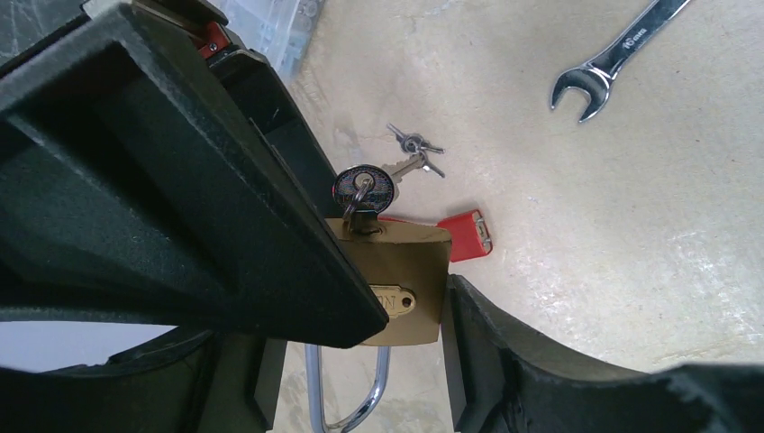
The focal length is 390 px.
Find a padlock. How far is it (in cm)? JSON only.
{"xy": [399, 254], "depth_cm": 12.7}
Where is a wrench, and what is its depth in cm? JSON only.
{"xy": [590, 77], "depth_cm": 23.4}
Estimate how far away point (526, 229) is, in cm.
27.8
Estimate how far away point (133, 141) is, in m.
0.071
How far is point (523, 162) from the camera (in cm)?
26.9
